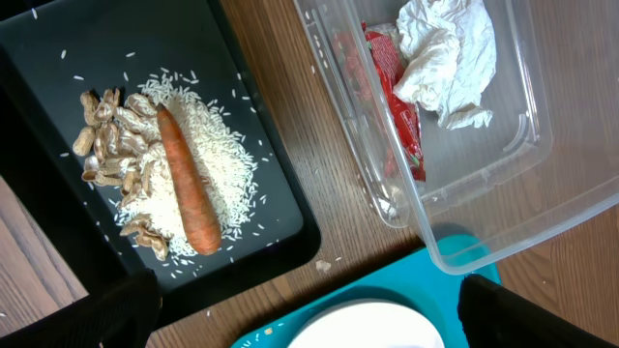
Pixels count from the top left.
distance from camera to the spot at pixel x=284, y=211 = 29.2 centimeters
farther one between the spot at pixel x=466, y=224 and the spot at pixel x=66, y=97 = the spot at pixel x=466, y=224
distance from camera to the spot at pixel x=478, y=206 = 32.8 centimeters
